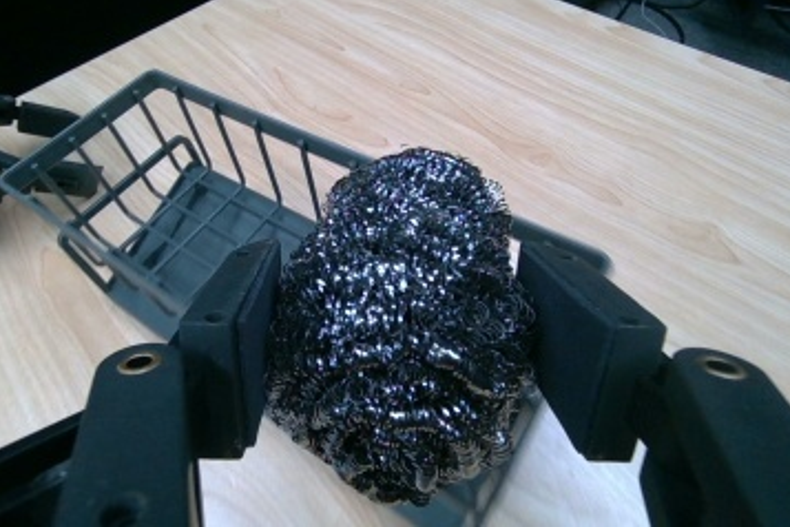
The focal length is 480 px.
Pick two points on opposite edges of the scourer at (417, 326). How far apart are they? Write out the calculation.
Real size ≈ 4.9 cm
Opposite edges: (273, 326), (529, 326)
Apparent size = 529 - 273 = 256 px
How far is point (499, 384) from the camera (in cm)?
8.2
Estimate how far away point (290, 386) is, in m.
0.09
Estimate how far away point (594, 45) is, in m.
0.38
